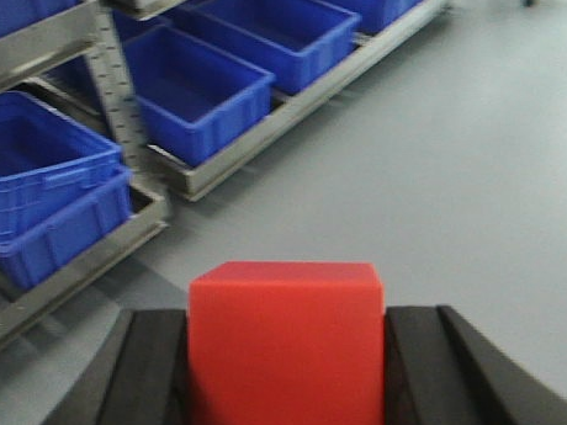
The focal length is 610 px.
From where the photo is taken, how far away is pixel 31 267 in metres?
1.422

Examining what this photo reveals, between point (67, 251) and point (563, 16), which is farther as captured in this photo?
point (563, 16)

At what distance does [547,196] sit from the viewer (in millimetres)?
1684

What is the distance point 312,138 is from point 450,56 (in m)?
0.755

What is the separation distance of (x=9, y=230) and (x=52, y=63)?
375mm

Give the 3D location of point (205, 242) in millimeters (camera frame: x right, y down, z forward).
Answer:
(-221, 84, 1732)

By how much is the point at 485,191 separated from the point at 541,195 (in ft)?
0.485

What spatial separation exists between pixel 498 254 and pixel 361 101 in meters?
0.898

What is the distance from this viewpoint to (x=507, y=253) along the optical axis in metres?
1.536

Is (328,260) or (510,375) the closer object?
(510,375)

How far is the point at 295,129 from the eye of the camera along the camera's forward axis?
2.144m

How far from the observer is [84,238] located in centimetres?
150.8

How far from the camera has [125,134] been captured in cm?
167.0

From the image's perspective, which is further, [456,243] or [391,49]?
[391,49]

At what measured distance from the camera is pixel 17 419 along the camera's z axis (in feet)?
4.459

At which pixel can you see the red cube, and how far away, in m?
(286, 368), 0.104 m

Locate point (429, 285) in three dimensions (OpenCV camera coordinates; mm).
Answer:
(354, 176, 1489)

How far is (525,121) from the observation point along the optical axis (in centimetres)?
198.8
